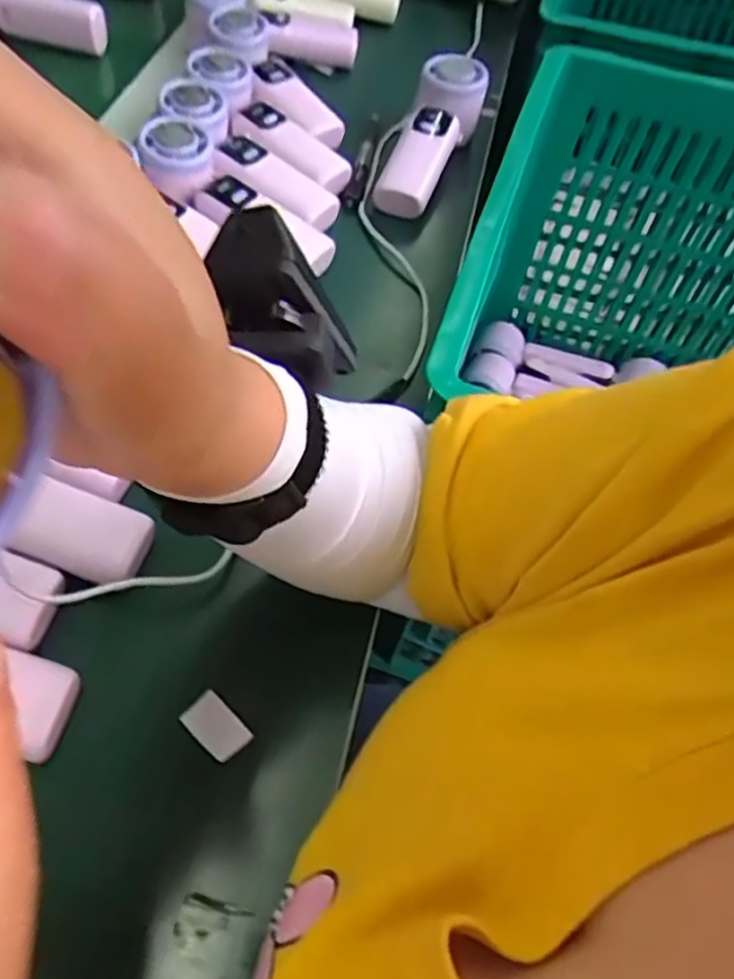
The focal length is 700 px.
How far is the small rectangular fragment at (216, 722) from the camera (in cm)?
33.2
